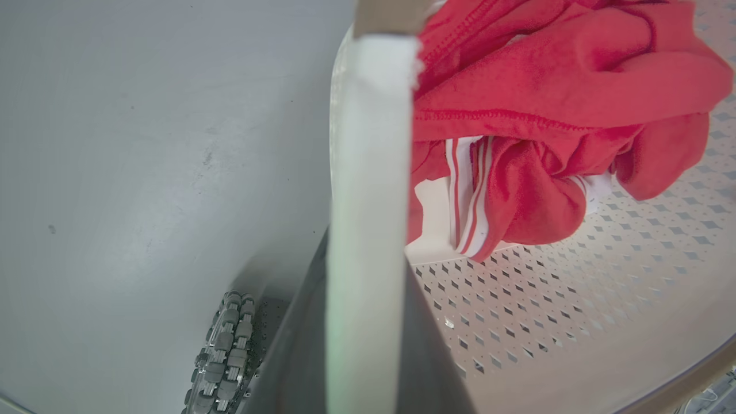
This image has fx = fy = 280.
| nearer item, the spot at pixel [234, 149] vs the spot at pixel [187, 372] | the spot at pixel [234, 149] |
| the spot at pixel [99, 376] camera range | 427 millimeters |
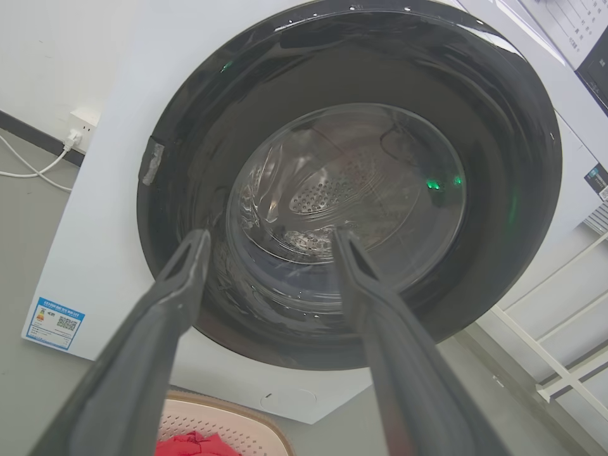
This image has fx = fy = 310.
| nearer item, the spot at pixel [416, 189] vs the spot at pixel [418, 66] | the spot at pixel [418, 66] |
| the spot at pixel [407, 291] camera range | 491 millimeters |
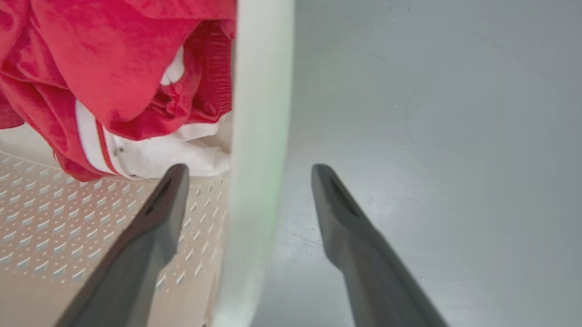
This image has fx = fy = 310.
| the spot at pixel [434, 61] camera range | 221 millimeters |
